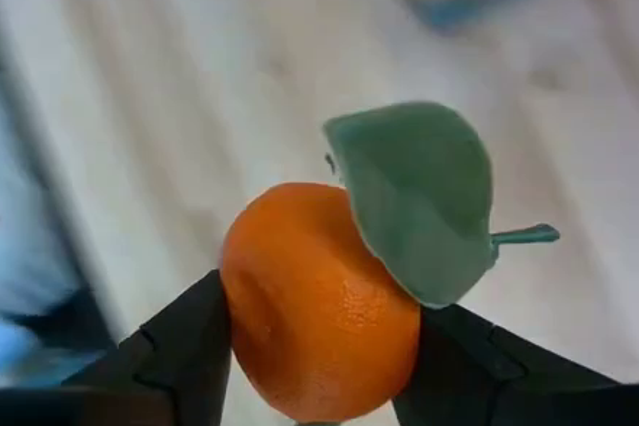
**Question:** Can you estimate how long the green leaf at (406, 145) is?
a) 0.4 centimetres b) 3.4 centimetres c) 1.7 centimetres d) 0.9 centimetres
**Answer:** b) 3.4 centimetres

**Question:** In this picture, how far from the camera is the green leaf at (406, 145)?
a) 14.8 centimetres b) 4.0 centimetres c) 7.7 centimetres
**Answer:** c) 7.7 centimetres

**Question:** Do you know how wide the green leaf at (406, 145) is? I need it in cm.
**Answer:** 2.3 centimetres

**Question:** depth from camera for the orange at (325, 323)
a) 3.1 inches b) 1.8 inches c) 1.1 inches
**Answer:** a) 3.1 inches

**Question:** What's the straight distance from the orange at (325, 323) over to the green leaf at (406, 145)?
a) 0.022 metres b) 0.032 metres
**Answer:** b) 0.032 metres

